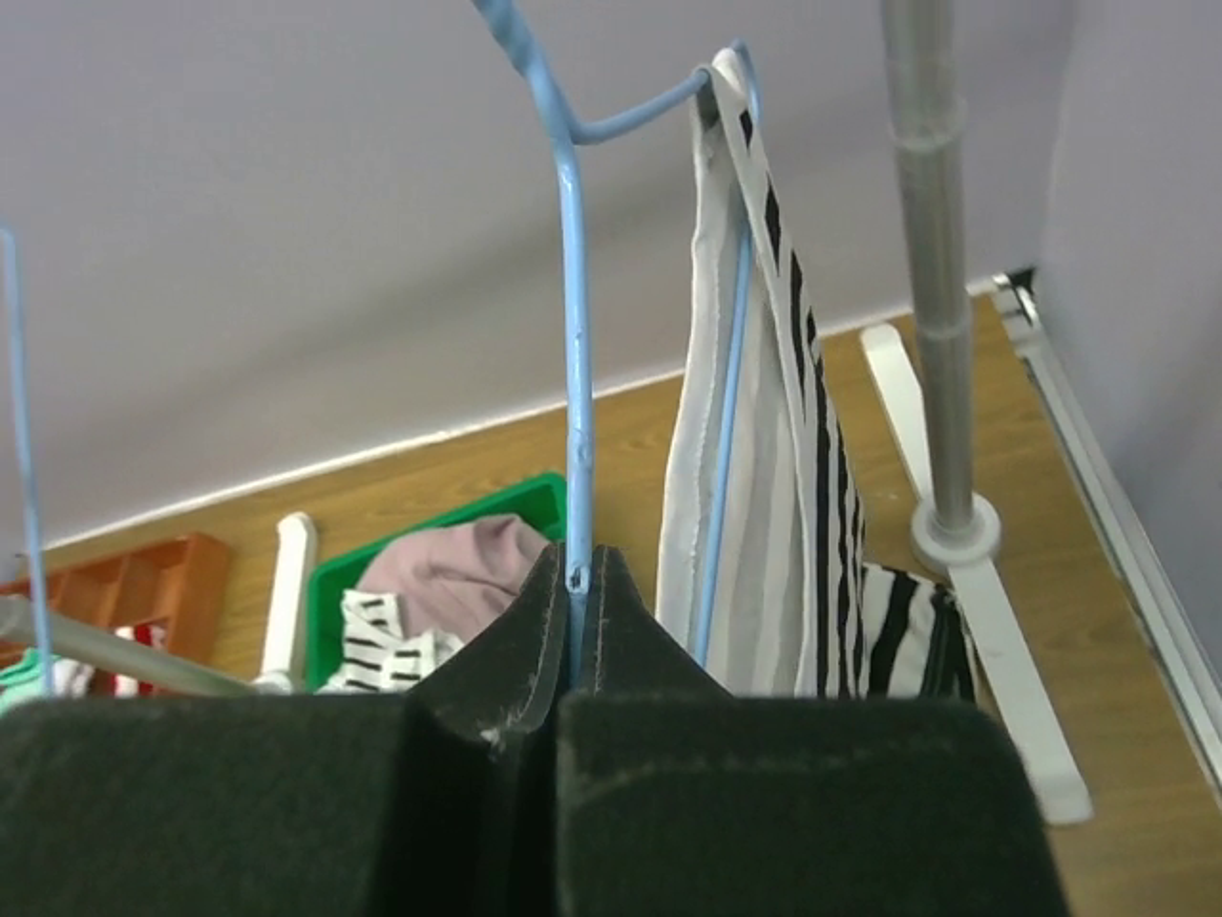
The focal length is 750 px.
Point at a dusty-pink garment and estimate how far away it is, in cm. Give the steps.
Pixel: (455, 577)
Edge pixels: (403, 622), (505, 516)
Apparent size = sqrt((505 - 403)**2 + (622 - 516)**2) = 147 px
True size ~ 11.5 cm
Depth = focal length * true size / apparent size = 750 * 11.5 / 147 = 58.7 cm
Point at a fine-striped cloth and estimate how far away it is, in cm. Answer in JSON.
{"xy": [384, 660], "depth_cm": 58.1}
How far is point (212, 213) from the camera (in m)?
0.532
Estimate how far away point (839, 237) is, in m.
0.584
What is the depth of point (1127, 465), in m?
0.535
